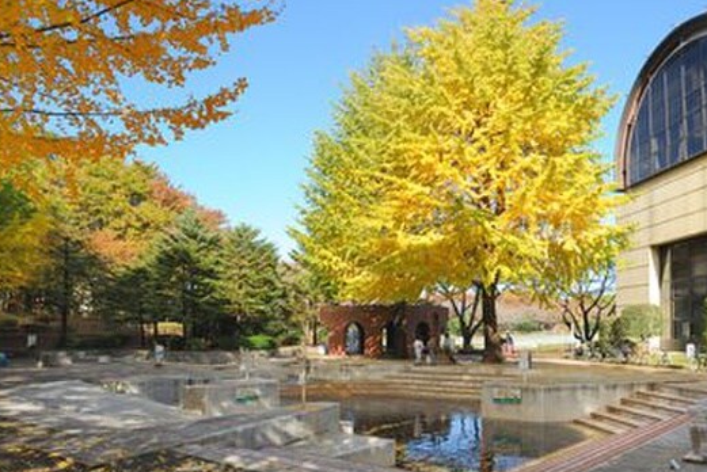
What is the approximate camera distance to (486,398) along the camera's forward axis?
16950 millimetres

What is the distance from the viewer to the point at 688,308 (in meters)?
31.7

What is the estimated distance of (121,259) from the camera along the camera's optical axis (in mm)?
42703

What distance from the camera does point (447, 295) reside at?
2972 centimetres

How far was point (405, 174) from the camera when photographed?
24.9 m

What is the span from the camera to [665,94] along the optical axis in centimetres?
3300

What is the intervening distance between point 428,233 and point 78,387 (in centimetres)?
1069

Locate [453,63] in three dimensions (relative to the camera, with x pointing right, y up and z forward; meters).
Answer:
(3.36, 5.78, 21.91)

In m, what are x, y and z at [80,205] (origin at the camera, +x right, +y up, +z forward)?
(-19.03, 2.18, 47.72)

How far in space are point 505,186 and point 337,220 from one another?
8.69 meters

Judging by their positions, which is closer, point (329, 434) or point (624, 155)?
point (329, 434)

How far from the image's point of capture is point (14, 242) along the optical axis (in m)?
27.9

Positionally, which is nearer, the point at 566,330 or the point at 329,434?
the point at 329,434

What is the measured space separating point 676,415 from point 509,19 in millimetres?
15541

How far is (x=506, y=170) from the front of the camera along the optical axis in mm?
21206

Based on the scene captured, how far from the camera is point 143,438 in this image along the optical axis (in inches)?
387

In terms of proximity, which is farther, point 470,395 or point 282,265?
point 282,265

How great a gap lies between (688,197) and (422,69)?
45.7 feet

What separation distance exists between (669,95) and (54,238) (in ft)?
109

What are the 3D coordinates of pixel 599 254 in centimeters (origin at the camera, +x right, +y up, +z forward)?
(783, -58, 2088)

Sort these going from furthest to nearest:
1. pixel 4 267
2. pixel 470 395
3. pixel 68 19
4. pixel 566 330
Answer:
pixel 566 330 > pixel 4 267 > pixel 470 395 > pixel 68 19

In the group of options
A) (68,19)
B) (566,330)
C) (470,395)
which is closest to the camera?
(68,19)

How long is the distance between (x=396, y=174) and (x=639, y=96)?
18.2 m
